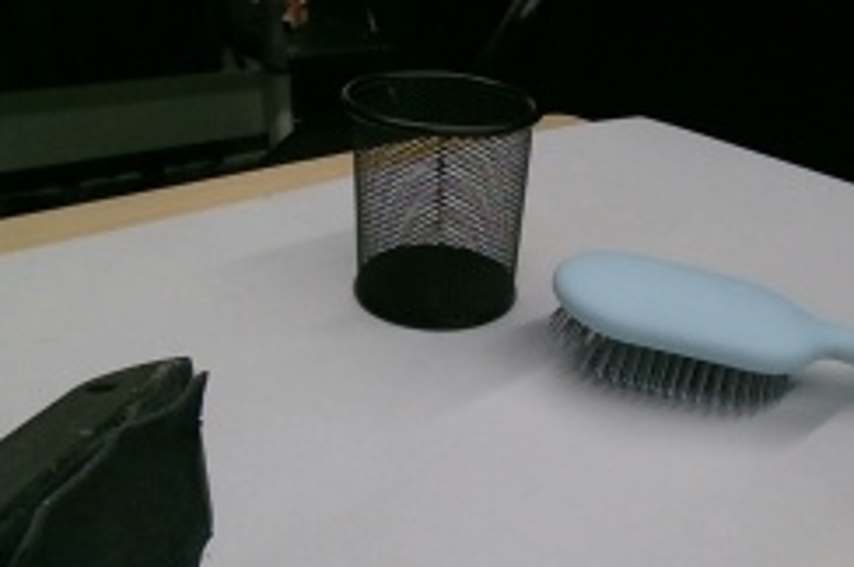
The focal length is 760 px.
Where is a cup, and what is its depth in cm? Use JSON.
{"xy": [442, 194], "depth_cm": 32.5}
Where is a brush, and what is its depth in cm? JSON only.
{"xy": [680, 320], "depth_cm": 31.9}
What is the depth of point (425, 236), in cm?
33.7
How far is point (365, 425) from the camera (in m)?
0.302
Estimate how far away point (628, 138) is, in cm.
66.4
